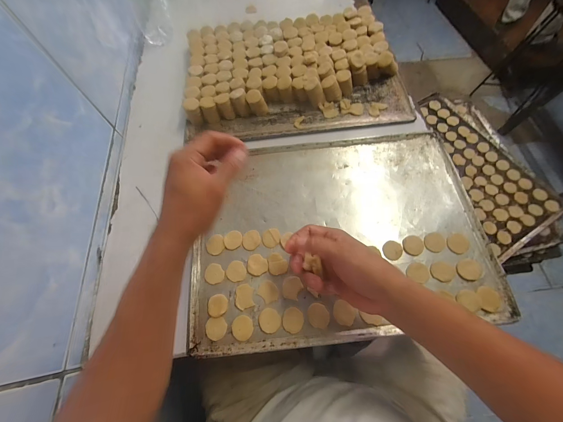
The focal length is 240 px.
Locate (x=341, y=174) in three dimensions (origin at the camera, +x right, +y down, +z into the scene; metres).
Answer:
(0.106, -0.064, 0.428)

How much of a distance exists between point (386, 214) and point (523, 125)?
1846 mm

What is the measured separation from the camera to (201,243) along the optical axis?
38.4 centimetres

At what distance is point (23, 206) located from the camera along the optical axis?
0.914ft

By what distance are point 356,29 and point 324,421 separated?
726mm

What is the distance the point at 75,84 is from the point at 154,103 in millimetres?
162

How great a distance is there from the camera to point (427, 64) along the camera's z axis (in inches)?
64.29

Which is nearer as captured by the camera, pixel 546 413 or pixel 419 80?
pixel 546 413

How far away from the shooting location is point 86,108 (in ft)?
1.31

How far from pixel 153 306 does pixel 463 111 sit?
2.841 ft

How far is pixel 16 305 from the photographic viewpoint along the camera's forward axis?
0.26 m

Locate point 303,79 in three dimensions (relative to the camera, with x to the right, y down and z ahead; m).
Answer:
(0.045, -0.266, 0.485)

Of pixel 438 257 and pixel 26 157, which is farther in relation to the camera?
pixel 438 257

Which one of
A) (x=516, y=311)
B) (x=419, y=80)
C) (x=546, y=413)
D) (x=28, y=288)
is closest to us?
(x=546, y=413)

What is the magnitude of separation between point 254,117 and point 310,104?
0.12 m

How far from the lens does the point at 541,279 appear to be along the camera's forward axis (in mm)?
1404

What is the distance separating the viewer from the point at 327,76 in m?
0.48

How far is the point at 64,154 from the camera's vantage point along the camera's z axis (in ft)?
1.14

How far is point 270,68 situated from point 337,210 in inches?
12.90

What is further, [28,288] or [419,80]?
[419,80]

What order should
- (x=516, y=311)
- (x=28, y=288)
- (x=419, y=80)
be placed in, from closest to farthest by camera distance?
1. (x=28, y=288)
2. (x=516, y=311)
3. (x=419, y=80)

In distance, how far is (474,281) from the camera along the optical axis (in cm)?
35.0

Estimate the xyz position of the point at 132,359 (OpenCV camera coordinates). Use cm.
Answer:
(-15.0, 15.0, 24.3)
